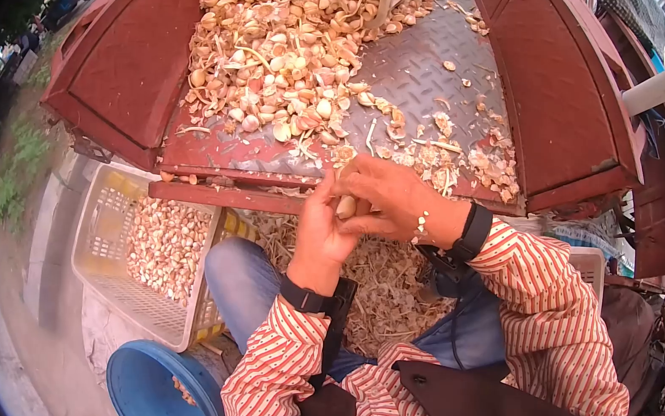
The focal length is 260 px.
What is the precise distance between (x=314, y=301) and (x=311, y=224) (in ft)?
0.277

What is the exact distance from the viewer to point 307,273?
275 mm

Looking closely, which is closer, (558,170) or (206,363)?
(558,170)

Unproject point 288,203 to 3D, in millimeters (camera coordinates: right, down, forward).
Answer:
(-62, -6, 362)

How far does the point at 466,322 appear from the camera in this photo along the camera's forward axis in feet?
1.073

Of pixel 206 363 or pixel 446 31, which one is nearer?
pixel 446 31

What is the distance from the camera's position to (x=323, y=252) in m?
0.277

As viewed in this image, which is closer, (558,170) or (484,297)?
(558,170)

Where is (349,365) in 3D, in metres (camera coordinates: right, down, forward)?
(0.025, 0.263, 0.376)

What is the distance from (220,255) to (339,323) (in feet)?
0.742

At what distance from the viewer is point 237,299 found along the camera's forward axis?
1.253 feet

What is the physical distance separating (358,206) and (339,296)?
0.358ft

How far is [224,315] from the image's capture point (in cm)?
39.5

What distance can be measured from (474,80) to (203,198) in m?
0.534

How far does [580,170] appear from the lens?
209mm

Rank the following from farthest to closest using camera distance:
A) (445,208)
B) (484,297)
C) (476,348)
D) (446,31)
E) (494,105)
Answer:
(446,31) > (494,105) > (484,297) > (476,348) > (445,208)

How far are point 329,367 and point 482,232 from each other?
0.321 meters

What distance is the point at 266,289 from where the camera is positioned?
398 mm

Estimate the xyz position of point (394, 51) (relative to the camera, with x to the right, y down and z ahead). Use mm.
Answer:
(117, -307, 428)

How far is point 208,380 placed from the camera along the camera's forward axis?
433mm

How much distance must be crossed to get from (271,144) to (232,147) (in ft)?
0.204

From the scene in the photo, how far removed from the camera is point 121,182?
70.9 centimetres

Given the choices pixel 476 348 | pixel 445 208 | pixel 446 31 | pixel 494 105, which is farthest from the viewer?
pixel 446 31
